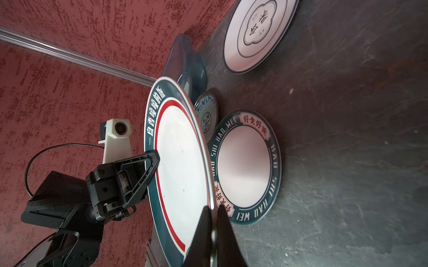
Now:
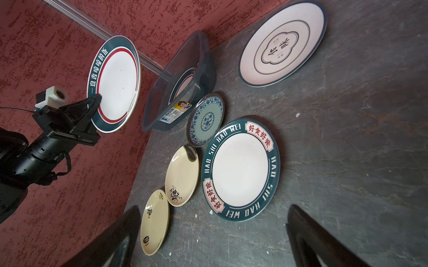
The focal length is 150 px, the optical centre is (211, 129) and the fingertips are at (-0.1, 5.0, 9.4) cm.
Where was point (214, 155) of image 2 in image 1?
[217, 156]
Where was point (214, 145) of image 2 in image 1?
[214, 145]
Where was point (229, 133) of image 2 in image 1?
[227, 129]
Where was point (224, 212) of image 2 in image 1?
[235, 215]
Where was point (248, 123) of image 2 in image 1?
[242, 114]
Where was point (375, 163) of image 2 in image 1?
[394, 126]
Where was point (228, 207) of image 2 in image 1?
[238, 209]
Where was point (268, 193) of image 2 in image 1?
[273, 187]
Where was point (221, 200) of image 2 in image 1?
[231, 202]
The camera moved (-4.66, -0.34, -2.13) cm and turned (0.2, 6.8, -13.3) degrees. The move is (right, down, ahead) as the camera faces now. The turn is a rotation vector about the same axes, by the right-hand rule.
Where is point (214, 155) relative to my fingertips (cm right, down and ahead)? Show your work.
Same point in image 1: (217, 156)
Lens distortion: small
Without the rotation = (217, 156) rotated by (-0.2, -6.8, 13.3) degrees = (193, 155)
Parallax in x = 193 − 214 = -21 px
Pixels from centre = 193 − 211 = -18 px
Depth = (focal length × move right − pixels from centre × move ahead) ÷ parallax = (150 × (-4.66) − (-18) × (-2.13)) ÷ (-21) = (-699 − 38.34) ÷ (-21) = -737.34 ÷ (-21) = 35.1 cm
Right of the camera ≈ 0.7 cm
Down from the camera ≈ 5.7 cm
Offset = (right, down, depth) − fingertips = (0.7, 5.7, 35.1) − (-0.1, 5.0, 9.4) = (0.8, 0.7, 25.7) cm
Between the fingers? no
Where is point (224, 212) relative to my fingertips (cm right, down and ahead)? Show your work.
Same point in image 1: (235, 215)
Lens distortion: small
Without the rotation = (235, 215) rotated by (-0.2, -6.8, 13.3) degrees = (197, 217)
Parallax in x = 197 − 224 = -27 px
Pixels from centre = 197 − 211 = -14 px
Depth = (focal length × move right − pixels from centre × move ahead) ÷ parallax = (150 × (-4.66) − (-14) × (-2.13)) ÷ (-27) = (-699 − 29.82) ÷ (-27) = -728.82 ÷ (-27) = 27.0 cm
Right of the camera ≈ 2.4 cm
Down from the camera ≈ 14.0 cm
Offset = (right, down, depth) − fingertips = (2.4, 14.0, 27.0) − (-0.1, 5.0, 9.4) = (2.5, 9.0, 17.6) cm
Between the fingers? no
